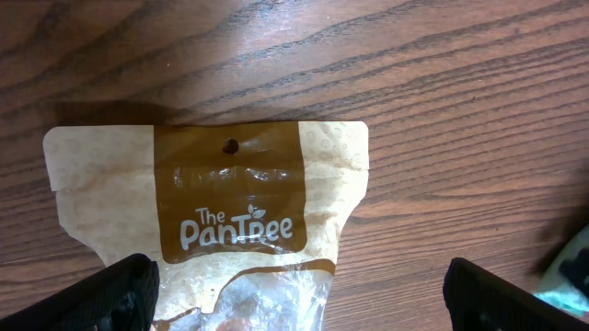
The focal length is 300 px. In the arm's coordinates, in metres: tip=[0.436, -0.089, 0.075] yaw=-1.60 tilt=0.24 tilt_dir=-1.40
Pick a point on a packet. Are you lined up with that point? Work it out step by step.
Packet: at (227, 200)
Where the gripper would land: (268, 192)
Offset right in the picture ≈ -0.019 m
Offset up in the picture ≈ -0.002 m
Picture right, in the arm's axes = (cos(yaw), sin(yaw)) = (cos(-1.60), sin(-1.60)) = (-0.029, -1.000)
Picture up, in the arm's axes = (-sin(yaw), cos(yaw)) = (1.000, -0.029)
Move = offset right × picture right + offset up × picture up = -0.019 × (-0.029, -1.000) + (-0.002) × (1.000, -0.029) = (-0.001, 0.019) m
Target = tip + move = (0.436, -0.089) + (-0.001, 0.019) = (0.435, -0.070) m
Distance to move = √((-0.001)² + 0.019²) = 0.019 m
Lined up (within 0.02 m)? 0.019 < 0.02, so yes
